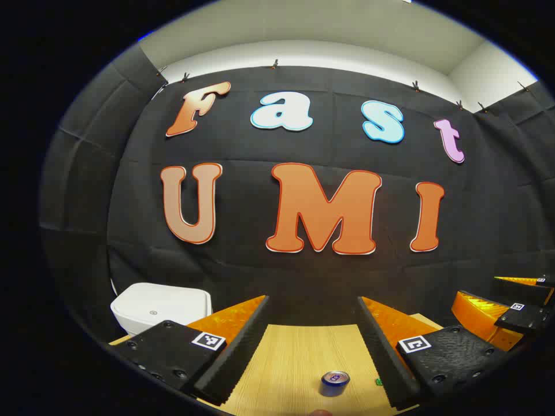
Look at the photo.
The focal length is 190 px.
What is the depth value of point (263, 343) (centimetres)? Its depth is about 52.3 centimetres.
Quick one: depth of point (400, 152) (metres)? 0.555 metres.
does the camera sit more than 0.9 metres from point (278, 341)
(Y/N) N
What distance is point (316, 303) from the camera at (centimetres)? Roughly 60.0 centimetres from the viewpoint.
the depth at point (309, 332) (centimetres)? Somewhere near 59.5 centimetres.
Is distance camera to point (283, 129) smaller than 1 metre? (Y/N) Y
